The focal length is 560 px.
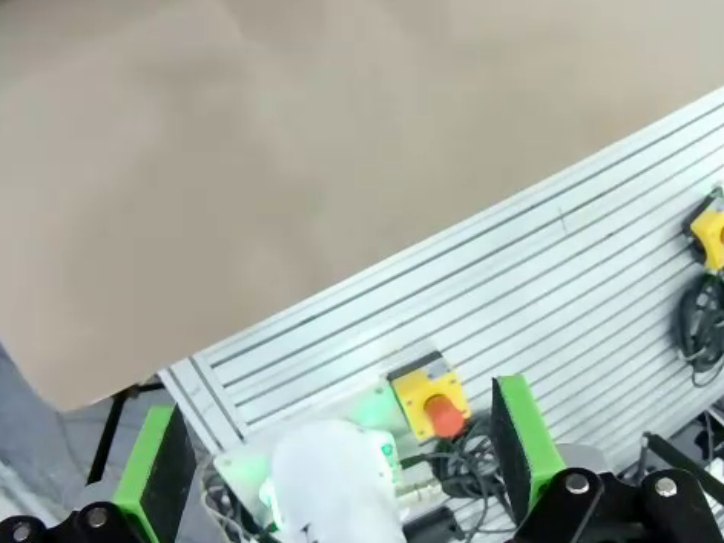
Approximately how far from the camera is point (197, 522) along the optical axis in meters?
1.592

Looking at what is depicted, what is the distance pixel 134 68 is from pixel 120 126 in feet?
0.157

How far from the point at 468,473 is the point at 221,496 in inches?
43.37

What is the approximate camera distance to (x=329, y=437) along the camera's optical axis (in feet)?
2.098

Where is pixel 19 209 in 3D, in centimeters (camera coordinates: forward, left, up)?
(39.8, 28.3, 4.9)

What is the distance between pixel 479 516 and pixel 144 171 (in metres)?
0.689

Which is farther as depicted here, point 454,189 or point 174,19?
point 454,189

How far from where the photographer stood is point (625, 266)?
0.732 meters

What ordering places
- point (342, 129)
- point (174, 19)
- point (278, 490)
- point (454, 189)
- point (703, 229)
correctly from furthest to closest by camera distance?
point (703, 229)
point (278, 490)
point (454, 189)
point (342, 129)
point (174, 19)

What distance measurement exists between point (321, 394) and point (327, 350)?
61 mm

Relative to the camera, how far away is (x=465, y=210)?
19.40 inches

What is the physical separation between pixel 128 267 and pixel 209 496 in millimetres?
1354

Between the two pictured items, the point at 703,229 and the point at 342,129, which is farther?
the point at 703,229

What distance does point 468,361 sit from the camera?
2.339 feet

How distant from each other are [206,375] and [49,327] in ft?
0.752

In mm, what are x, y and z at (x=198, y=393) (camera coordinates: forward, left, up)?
(636, 194, -147)

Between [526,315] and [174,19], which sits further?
[526,315]

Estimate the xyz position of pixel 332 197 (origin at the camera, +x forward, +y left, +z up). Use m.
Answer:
(0.461, 0.025, 0.062)

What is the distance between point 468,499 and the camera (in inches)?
30.67

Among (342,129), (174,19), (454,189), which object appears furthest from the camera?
(454,189)

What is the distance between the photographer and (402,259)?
0.648m

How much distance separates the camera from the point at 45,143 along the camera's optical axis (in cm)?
38.8

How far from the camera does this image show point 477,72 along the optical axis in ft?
1.501
